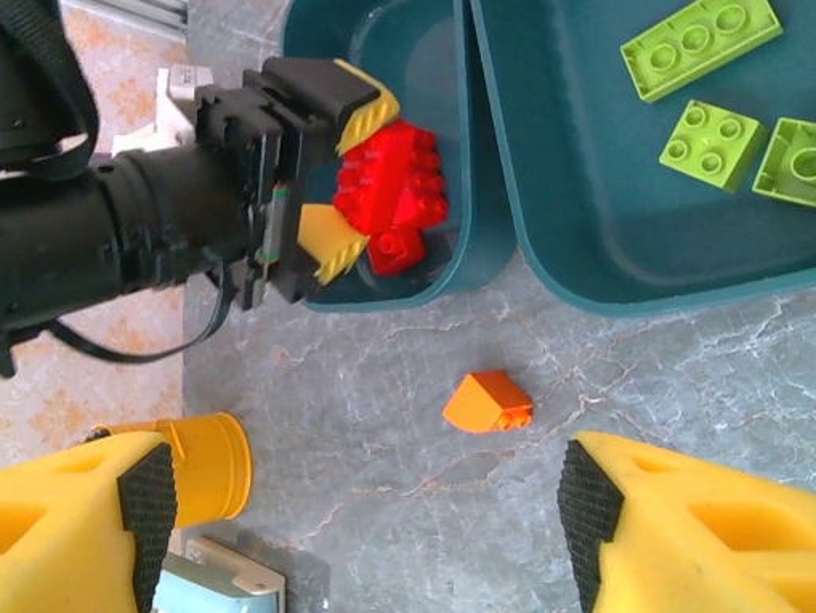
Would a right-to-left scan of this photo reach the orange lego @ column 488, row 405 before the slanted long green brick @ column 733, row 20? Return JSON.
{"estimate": "no"}
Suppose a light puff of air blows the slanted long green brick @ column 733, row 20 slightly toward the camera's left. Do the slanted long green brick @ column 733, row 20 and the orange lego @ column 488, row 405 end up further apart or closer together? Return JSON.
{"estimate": "closer together"}
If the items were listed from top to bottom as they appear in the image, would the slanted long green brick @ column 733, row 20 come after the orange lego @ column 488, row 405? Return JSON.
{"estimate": "no"}
